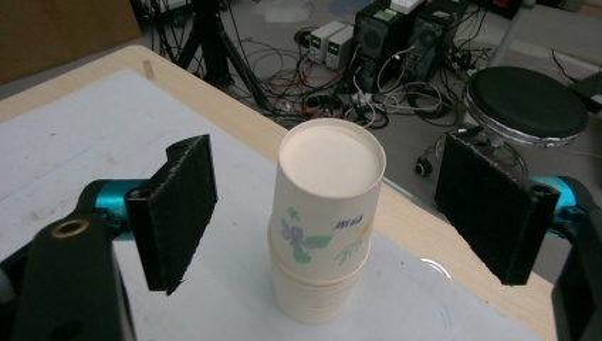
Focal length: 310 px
Tell me how far into the scene the black round stool located at column 528, row 100 sits, measured from the camera.
A) 42 cm B) 21 cm C) 10 cm D) 85 cm
D
Tell me how far into the scene pixel column 489, row 209 sits, measured from the camera.
A) 21 cm B) 34 cm C) 13 cm D) 9 cm
D
Tell me how far into the scene pixel column 110, row 66 sits, measured from the camera.
A) 19 cm B) 55 cm C) 32 cm
B
Tell me how far into the scene pixel column 313, row 213 sits, measured from the camera.
A) 9 cm B) 16 cm
B
Tell me how far into the scene pixel column 152, row 245 sits, measured from the camera.
A) 7 cm B) 14 cm
A
Tell me how far into the scene pixel column 562, row 155 sits, measured from the camera.
A) 70 cm B) 36 cm C) 134 cm D) 256 cm
C
